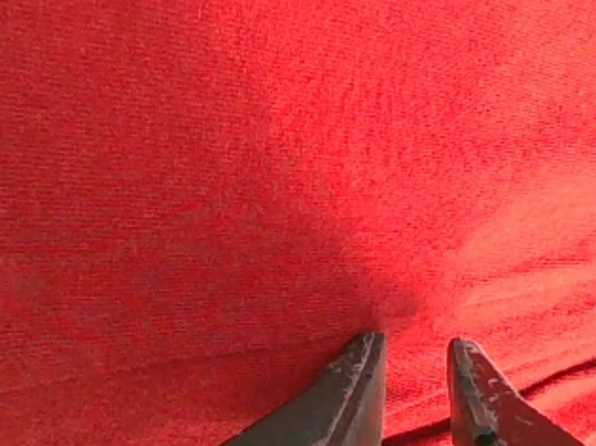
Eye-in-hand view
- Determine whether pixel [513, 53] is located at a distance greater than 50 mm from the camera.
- yes
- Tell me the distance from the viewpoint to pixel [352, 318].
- around 138 mm
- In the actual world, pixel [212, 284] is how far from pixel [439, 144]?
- around 46 mm
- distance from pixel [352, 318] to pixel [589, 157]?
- around 60 mm
